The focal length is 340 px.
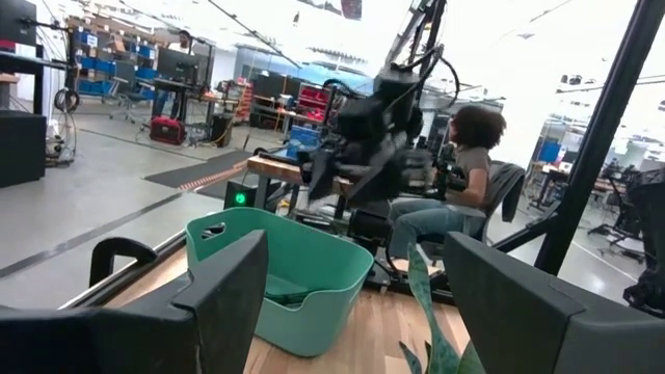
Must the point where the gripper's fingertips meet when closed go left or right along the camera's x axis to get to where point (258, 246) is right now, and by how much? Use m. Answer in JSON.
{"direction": "left", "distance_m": 0.031}

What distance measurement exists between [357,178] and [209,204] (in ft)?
10.656

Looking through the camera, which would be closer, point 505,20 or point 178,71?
point 505,20

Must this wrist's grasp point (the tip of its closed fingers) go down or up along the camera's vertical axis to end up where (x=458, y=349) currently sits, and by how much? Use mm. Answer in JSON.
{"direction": "down", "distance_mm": 252}

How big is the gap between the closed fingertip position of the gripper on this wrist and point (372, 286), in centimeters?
61.9

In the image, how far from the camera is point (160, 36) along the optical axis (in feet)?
16.907

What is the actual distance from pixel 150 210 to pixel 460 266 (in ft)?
10.828

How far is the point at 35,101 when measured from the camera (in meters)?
3.429

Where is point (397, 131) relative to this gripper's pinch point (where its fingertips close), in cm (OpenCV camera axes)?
(7.0, -9.4, 32.1)

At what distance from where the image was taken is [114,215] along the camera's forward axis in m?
2.715

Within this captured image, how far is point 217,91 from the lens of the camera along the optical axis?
542.2cm

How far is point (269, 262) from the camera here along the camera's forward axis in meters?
0.624

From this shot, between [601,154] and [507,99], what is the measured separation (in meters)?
4.528

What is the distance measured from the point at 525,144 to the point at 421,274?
5.160m

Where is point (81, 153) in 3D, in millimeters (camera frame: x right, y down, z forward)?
(-3061, -441, 4023)

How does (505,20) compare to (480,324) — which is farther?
(505,20)

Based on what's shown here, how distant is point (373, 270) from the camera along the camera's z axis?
0.707 metres

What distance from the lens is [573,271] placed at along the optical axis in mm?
3458

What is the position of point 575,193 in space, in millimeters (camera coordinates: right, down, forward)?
(455, 8, 630)

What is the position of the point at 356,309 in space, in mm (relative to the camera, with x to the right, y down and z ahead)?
(40, 218, 613)

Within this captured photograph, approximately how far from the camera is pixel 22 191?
2749mm

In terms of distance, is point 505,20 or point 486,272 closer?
point 486,272

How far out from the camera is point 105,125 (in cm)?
530.1

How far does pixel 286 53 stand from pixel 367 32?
126.0 centimetres

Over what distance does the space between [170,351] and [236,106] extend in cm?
579.5

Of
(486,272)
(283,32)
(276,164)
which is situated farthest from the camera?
(283,32)

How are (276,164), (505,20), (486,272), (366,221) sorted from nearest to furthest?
(486,272) < (366,221) < (276,164) < (505,20)
